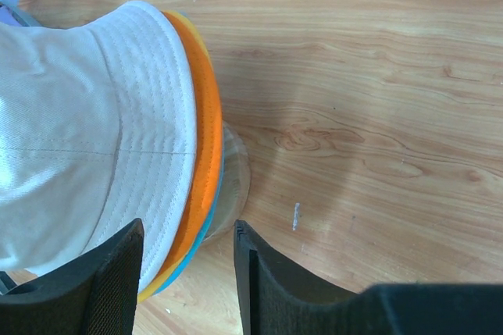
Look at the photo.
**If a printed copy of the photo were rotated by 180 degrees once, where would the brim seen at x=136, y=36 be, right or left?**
right

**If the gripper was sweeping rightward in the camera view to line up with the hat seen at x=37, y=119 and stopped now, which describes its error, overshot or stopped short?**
overshot

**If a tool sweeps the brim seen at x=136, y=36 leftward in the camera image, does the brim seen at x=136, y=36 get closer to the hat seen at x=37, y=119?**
yes

